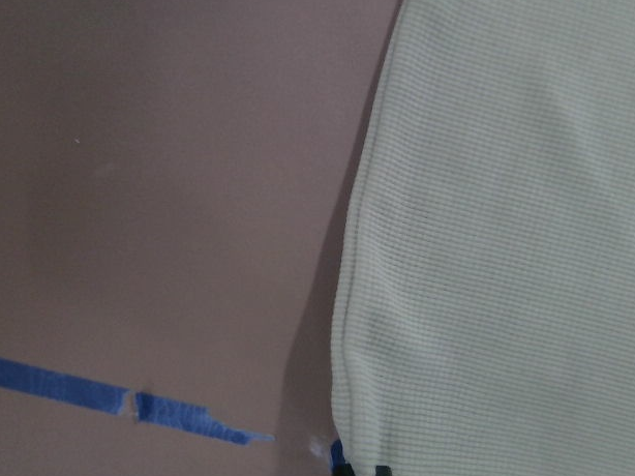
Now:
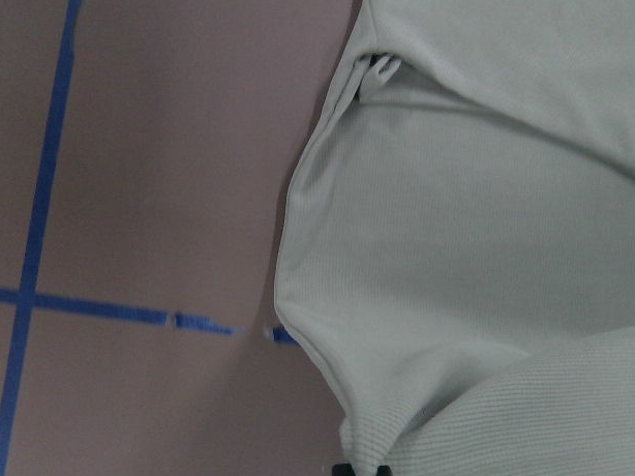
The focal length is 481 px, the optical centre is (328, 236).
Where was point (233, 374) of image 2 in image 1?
out of view
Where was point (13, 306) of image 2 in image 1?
out of view
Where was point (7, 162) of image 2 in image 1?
out of view
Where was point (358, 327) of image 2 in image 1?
out of view
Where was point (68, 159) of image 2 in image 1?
out of view
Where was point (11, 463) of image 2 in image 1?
out of view
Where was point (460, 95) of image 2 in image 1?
out of view
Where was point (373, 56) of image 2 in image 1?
out of view
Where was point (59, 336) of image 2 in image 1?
out of view
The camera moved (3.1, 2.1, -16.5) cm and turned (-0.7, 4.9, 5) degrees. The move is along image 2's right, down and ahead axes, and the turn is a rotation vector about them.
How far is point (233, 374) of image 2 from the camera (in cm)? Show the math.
In image 1: out of view, so can't triangulate
Depth ≈ 33.4 cm
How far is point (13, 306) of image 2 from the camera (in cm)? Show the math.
In image 1: out of view, so can't triangulate
Depth ≈ 30.8 cm
